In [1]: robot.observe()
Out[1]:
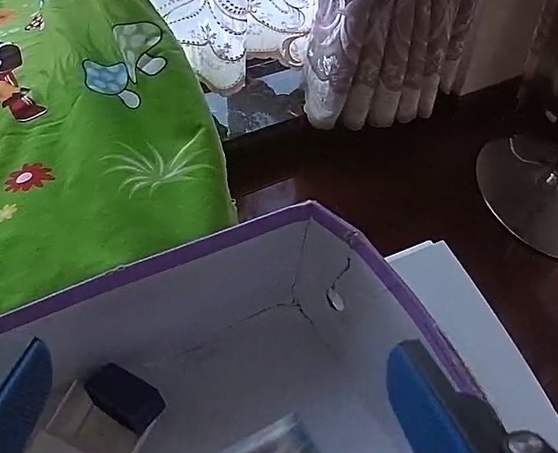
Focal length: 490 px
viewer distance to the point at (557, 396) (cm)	82.9
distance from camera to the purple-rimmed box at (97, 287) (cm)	25.1
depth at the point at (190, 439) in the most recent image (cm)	30.2
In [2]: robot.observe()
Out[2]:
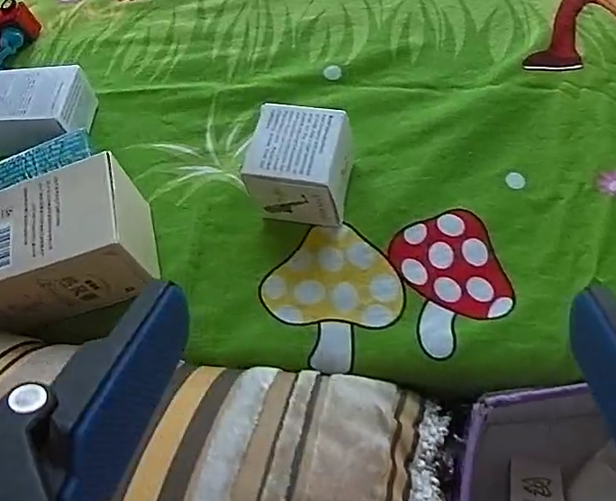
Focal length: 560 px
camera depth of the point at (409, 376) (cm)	23.5
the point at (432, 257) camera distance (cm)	25.5
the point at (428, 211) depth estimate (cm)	26.3
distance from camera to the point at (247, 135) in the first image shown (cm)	113.4
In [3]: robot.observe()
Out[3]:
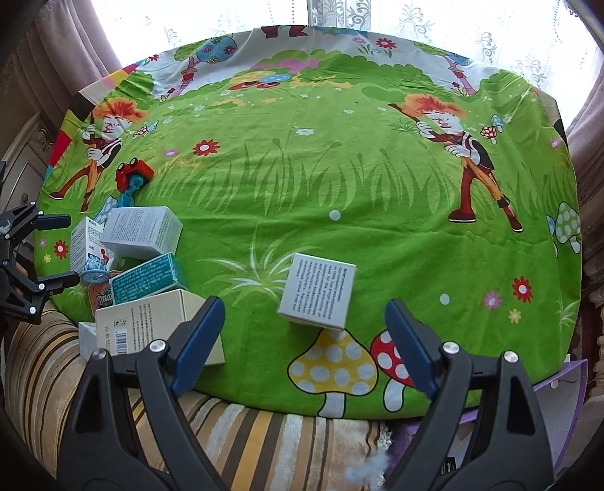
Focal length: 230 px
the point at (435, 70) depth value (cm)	32.7
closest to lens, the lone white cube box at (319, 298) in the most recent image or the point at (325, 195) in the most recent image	lone white cube box at (319, 298) in the most recent image
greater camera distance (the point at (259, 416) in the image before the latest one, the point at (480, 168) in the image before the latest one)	point at (480, 168) in the image before the latest one
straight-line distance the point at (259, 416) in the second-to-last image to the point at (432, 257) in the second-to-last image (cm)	11.1
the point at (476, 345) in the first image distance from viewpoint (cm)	36.2
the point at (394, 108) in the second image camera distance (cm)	29.1
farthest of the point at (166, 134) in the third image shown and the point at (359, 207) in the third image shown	point at (166, 134) in the third image shown
